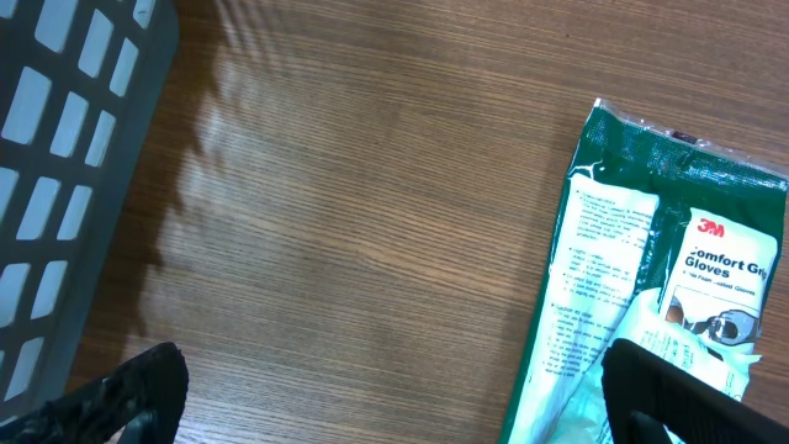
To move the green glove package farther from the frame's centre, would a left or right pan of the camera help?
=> Left.
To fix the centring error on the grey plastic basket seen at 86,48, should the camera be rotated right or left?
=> Left.
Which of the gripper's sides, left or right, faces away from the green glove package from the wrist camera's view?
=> Left.
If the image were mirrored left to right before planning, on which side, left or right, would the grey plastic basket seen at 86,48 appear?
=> Right.
